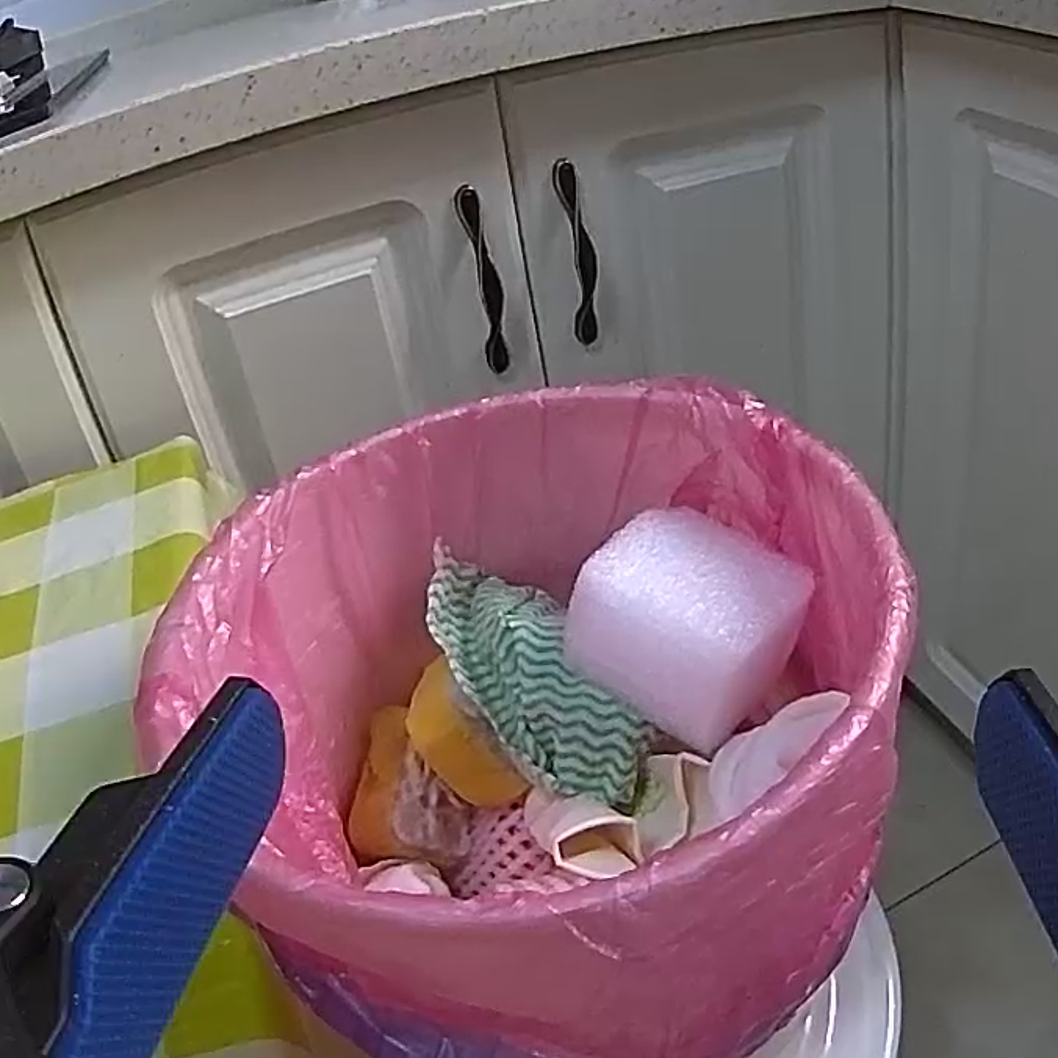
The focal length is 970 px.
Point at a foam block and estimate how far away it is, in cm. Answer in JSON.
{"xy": [681, 620], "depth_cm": 31.3}
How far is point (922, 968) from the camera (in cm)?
75.4
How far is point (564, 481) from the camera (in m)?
0.40
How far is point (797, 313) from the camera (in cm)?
73.4
